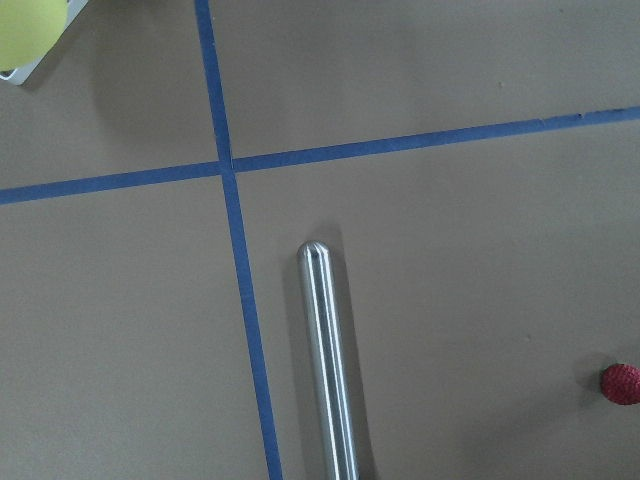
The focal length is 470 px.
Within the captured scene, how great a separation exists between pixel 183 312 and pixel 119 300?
4.4 cm

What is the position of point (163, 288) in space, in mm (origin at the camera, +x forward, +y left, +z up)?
(327, 110, -32)

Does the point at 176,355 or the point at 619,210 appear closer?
the point at 176,355

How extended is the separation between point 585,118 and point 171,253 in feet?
1.050

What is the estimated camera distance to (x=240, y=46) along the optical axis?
1.052 ft

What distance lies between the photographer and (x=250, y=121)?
0.325 metres

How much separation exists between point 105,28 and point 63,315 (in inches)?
7.77

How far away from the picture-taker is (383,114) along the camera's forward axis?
0.333 m

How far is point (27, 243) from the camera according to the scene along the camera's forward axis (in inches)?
12.44

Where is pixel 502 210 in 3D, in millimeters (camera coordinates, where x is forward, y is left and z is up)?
(347, -135, 24)

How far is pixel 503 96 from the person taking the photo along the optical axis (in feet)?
1.118

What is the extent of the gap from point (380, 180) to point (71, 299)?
23.2 centimetres

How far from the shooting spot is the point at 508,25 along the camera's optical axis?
0.338 meters

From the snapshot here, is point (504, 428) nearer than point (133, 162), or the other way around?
point (133, 162)

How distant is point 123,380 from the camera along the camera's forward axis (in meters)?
0.328

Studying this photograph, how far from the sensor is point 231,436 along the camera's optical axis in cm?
33.8

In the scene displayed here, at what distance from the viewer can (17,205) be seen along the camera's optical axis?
0.314m

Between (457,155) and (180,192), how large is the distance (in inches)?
7.89

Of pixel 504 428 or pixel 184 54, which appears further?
pixel 504 428

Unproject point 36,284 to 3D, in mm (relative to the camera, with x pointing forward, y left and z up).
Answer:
(318, 195, -29)

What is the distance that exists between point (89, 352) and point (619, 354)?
39.8 centimetres
